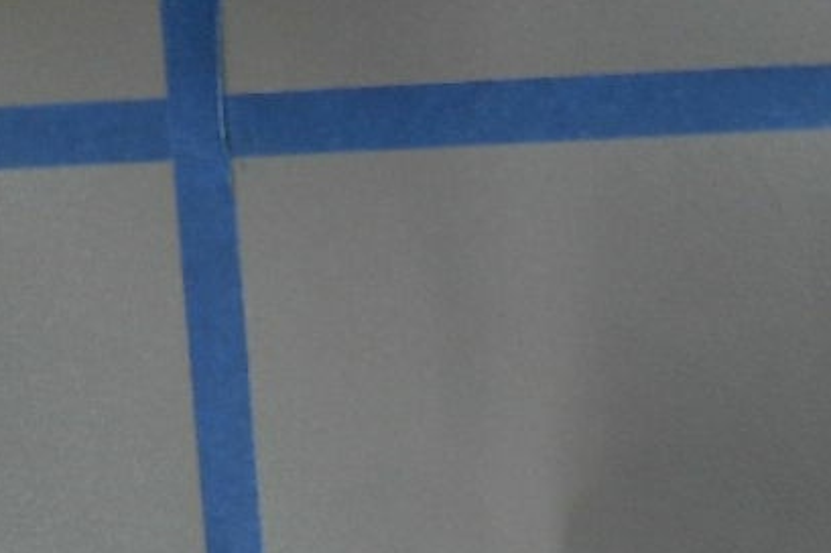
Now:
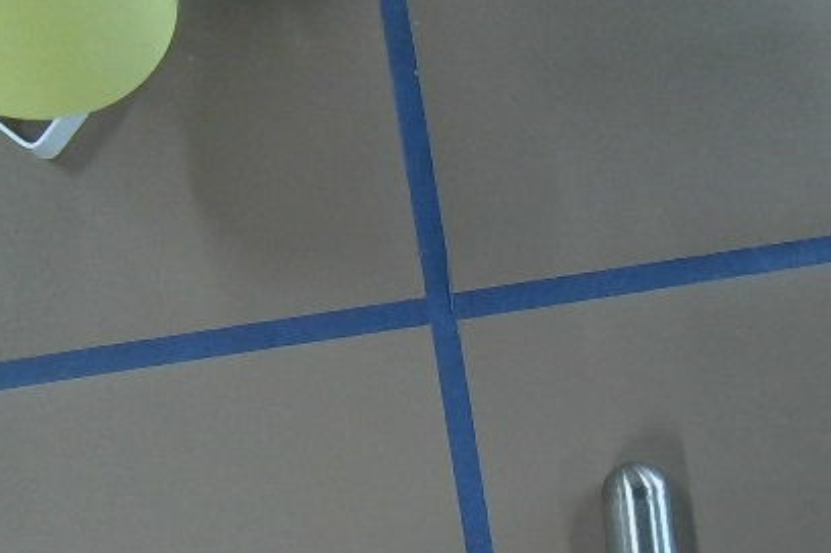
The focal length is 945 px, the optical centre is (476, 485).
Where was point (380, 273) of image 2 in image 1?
[72, 34]
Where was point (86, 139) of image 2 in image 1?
out of view
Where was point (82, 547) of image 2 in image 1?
out of view
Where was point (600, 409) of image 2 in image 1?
[525, 392]
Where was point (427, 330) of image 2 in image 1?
[166, 174]
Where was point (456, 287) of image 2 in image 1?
[231, 82]
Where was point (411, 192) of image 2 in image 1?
out of view
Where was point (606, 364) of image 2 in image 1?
[550, 295]
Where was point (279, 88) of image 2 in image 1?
out of view
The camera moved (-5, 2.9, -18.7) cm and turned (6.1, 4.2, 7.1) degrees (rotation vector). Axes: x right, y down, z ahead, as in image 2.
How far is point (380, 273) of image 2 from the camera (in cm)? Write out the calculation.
Match in image 1: (72, 34)
Lens distortion: small
With the camera's turn undone = (72, 34) rotated by (-6.1, -4.2, -7.1) degrees = (-41, 194)
Parallax in x = -41 − 380 = -421 px
Pixels from centre = -41 − 476 = -517 px
Depth = (focal length × move right − pixels from centre × move ahead) / parallax = (945 × (-5) − (-517) × (-18.7)) / (-421) = (-4725 − 9667.9) / (-421) = -14392.9 / (-421) = 34.2 cm
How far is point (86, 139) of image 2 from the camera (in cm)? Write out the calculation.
Match in image 1: out of view, so can't triangulate
Depth ≈ 33.4 cm
